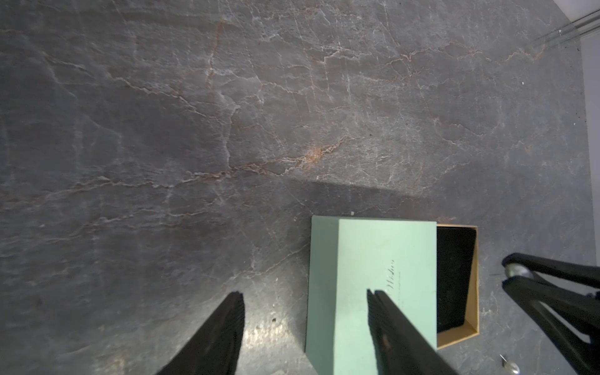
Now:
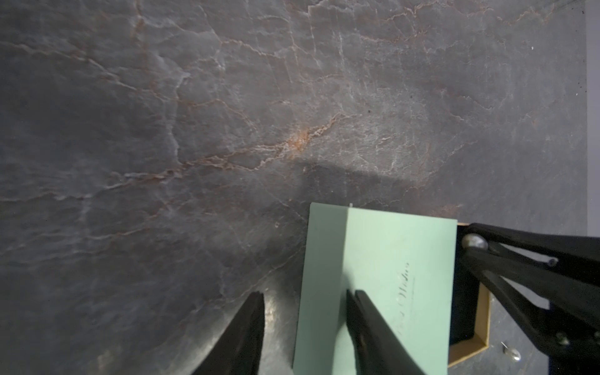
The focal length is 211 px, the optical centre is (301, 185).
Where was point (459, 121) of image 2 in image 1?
[451, 144]
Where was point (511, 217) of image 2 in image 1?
[506, 234]
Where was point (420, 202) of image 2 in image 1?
[415, 211]
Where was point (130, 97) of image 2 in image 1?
[201, 121]
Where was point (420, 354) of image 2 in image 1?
hidden
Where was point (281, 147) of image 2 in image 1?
[301, 160]
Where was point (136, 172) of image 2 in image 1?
[201, 172]
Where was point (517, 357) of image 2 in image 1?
[516, 371]
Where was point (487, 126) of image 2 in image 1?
[479, 150]
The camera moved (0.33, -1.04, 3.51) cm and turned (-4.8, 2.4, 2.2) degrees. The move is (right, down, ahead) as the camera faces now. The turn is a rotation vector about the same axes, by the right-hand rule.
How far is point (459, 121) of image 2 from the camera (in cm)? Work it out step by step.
Match in image 1: (451, 144)
Lens distortion: small
Corrected for the turn = (451, 144) rotated by (4.8, -2.4, -2.2) degrees = (439, 121)
Shift in x = 439 - 459 = -20 px
Pixels from centre = 439 - 301 = 138 px
Depth = (focal length · move right - pixels from centre · move ahead) / shift = (211 · 0.33 - 138 · 3.51) / (-20) = (69.63 - 484.38) / (-20) = -414.75 / (-20) = 20.7 cm
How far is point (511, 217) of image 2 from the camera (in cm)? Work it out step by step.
Match in image 1: (506, 234)
Lens distortion: small
Corrected for the turn = (506, 234) rotated by (4.8, -2.4, -2.2) degrees = (488, 207)
Shift in x = 488 - 511 = -23 px
Pixels from centre = 488 - 301 = 187 px
Depth = (focal length · move right - pixels from centre · move ahead) / shift = (211 · 0.33 - 187 · 3.51) / (-23) = (69.63 - 656.37) / (-23) = -586.74 / (-23) = 25.5 cm
